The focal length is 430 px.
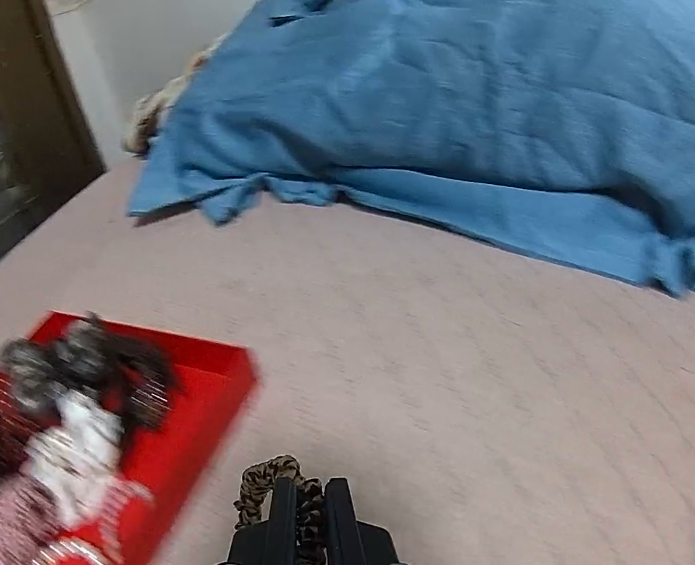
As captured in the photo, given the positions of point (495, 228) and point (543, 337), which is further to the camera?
point (495, 228)

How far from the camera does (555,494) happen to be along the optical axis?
0.672 ft

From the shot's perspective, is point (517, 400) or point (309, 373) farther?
point (309, 373)

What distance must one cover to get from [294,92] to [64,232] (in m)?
0.437

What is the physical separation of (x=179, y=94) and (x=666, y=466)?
0.805 metres

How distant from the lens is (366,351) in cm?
31.2

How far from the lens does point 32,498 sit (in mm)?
178

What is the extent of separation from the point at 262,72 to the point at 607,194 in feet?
1.579

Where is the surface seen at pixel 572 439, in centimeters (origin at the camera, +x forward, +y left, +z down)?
(23.3, -14.6, 9.0)

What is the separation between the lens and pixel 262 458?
24.5 centimetres

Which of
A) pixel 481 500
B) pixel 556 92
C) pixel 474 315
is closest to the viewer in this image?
pixel 481 500

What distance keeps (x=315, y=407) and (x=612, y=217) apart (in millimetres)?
364

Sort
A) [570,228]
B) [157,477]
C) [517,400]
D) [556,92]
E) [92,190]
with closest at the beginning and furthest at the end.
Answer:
[157,477] < [517,400] < [556,92] < [570,228] < [92,190]

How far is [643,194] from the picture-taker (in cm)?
36.7

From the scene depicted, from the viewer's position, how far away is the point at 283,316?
1.162 ft

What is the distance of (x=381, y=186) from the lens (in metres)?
0.502

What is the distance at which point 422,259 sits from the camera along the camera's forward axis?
403mm

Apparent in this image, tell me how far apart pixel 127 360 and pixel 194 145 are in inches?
15.97

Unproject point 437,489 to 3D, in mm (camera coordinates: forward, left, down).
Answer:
(219, -53, 114)

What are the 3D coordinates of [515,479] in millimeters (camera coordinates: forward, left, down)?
(217, -101, 108)

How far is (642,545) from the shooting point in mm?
168

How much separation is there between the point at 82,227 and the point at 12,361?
404 mm
